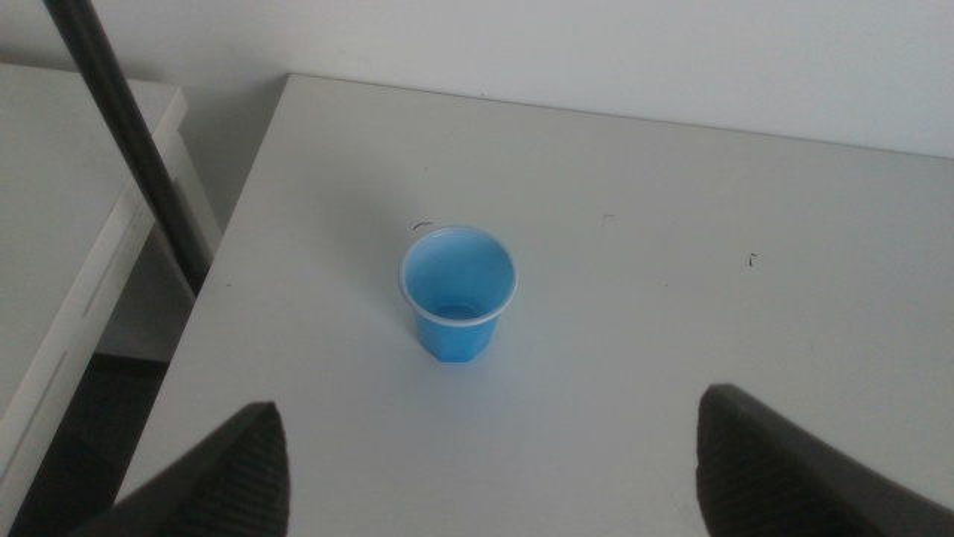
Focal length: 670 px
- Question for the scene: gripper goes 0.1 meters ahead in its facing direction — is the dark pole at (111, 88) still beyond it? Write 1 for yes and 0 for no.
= 1
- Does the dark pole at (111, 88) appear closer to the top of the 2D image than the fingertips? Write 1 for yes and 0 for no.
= 1
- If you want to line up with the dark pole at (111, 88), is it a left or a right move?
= left
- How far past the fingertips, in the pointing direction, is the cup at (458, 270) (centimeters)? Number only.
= 31.9
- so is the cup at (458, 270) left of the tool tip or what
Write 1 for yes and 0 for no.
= 1
